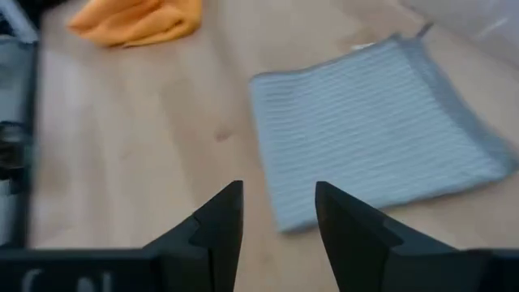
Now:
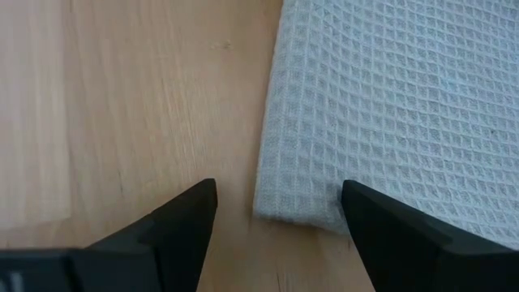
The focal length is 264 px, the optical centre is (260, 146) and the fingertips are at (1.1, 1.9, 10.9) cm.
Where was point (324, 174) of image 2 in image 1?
[304, 187]
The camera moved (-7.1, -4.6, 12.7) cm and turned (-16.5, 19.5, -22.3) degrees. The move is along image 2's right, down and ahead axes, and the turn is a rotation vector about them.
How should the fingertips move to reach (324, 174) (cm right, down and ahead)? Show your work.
Same point in image 1: (304, 187)
Lens distortion: small
Corrected for the turn = (304, 187) rotated by (16.5, -19.5, 22.3) degrees = (211, 108)
Disparity in x = 211 - 324 = -113 px
Pixels from centre = 211 - 260 = -49 px
Depth = (focal length * move right - pixels from centre * move ahead) / disparity = (264 * (-7.1) - (-49) * 12.7) / (-113) = (-1874.4 - (-622.3)) / (-113) = -1252.1 / (-113) = 11.1 cm
Right of the camera = (x - centre x) * depth / focal length = (324 - 260) * 11.1 / 264 = 2.7 cm
Down from the camera = (y - centre y) * depth / focal length = (174 - 146) * 11.1 / 264 = 1.2 cm
From the fingertips = (right, down, depth) - fingertips = (2.7, 1.2, 11.1) - (1.1, 1.9, 10.9) = (1.6, -0.7, 0.2) cm
Between the fingers? yes
